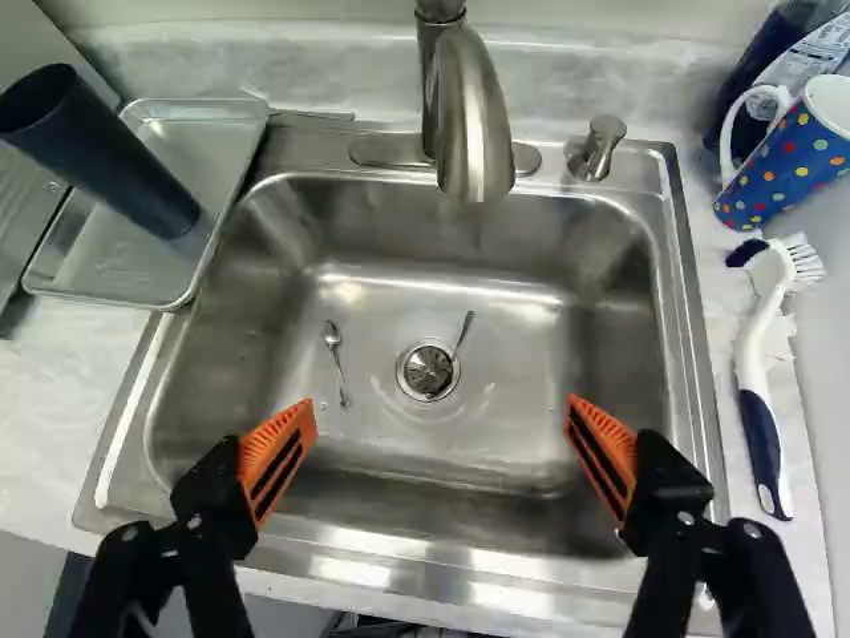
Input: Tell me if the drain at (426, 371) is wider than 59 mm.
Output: yes
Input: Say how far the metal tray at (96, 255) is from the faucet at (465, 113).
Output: 492 mm
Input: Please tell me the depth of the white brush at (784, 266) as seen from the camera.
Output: 316 mm
